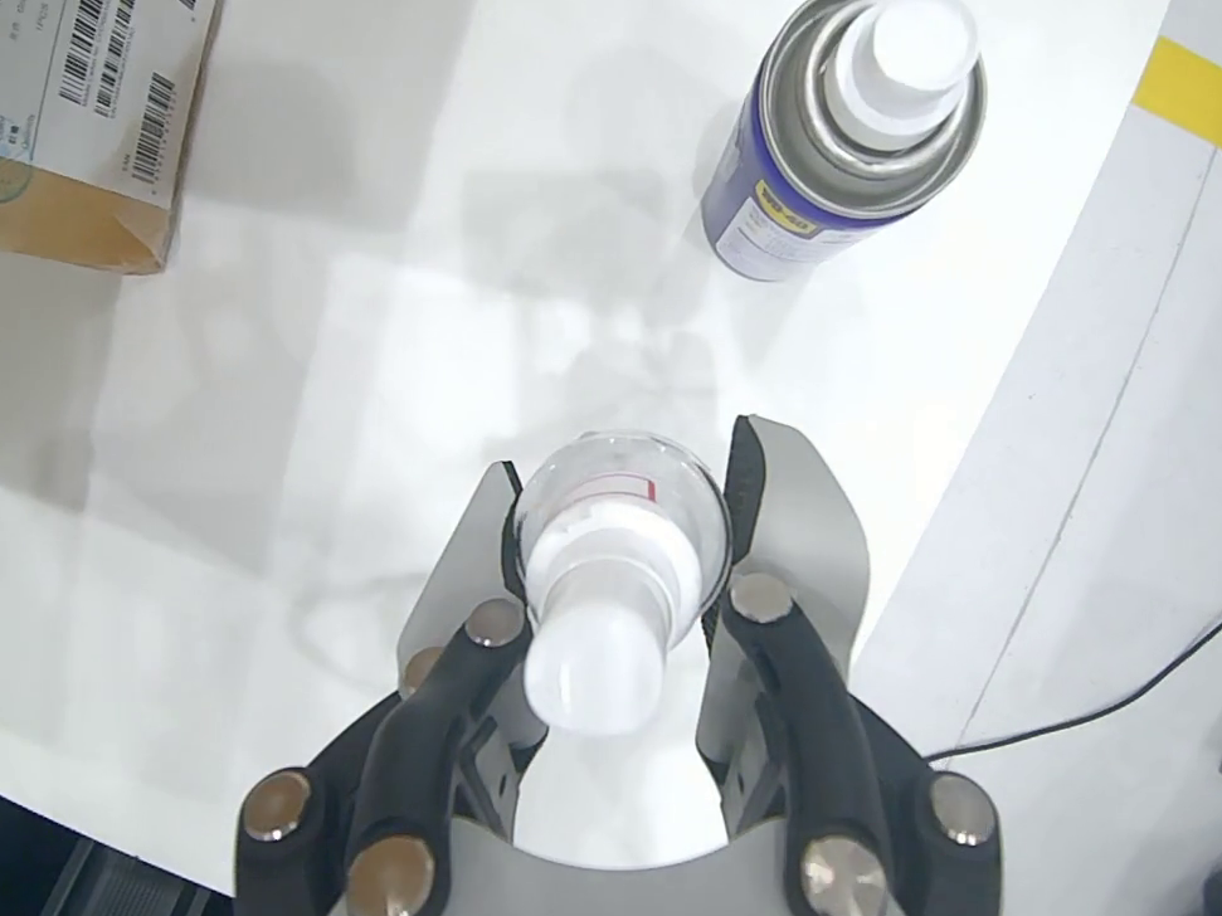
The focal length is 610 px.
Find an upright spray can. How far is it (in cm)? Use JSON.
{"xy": [847, 141], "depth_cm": 11.0}
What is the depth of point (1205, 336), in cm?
77.9
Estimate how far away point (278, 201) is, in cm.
20.5
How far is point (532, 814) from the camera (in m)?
0.242
